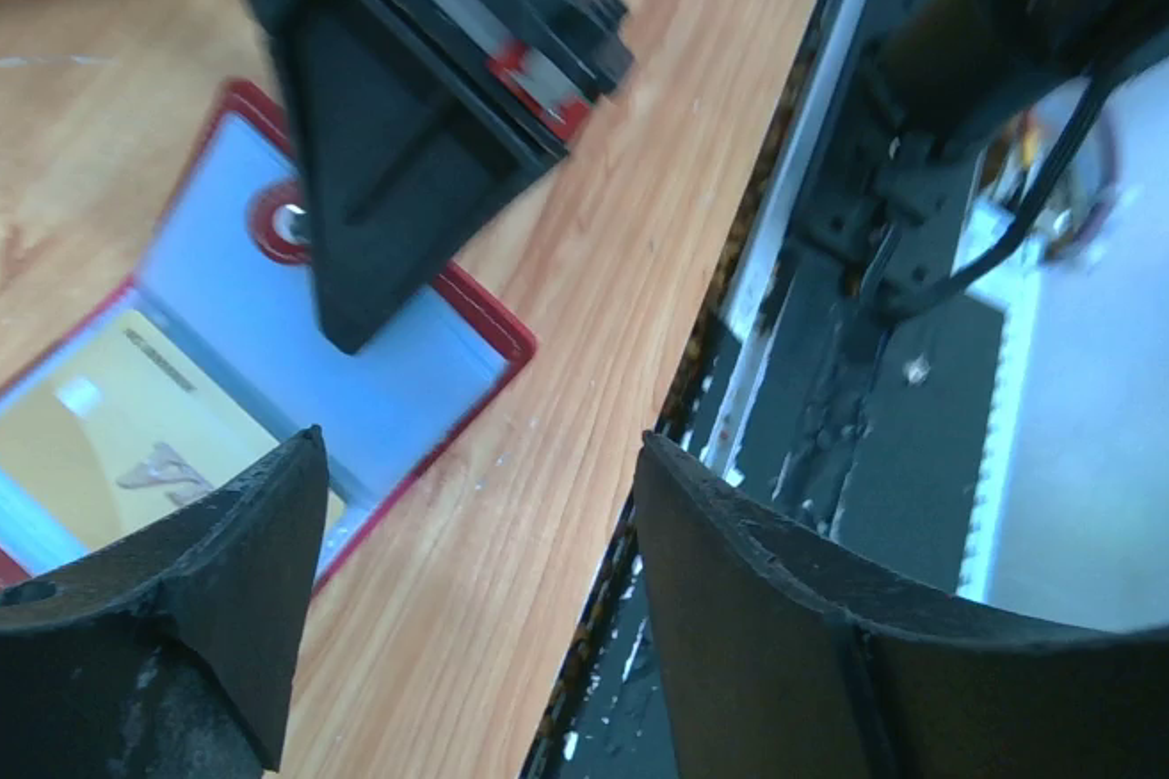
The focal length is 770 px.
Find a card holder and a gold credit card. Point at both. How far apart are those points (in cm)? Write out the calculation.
Card holder: at (38, 481), depth ≈ 20.9 cm
Gold credit card: at (127, 436), depth ≈ 21.5 cm
Difference across the image ≈ 2.5 cm
Depth difference = 21.5 - 20.9 = 0.6 cm
Distance = √(difference across the image² + depth difference²) = √(2.5² + 0.6²) = 2.6 cm
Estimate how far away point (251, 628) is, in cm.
9.9
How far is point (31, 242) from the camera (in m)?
0.23
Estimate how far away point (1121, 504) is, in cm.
30.9
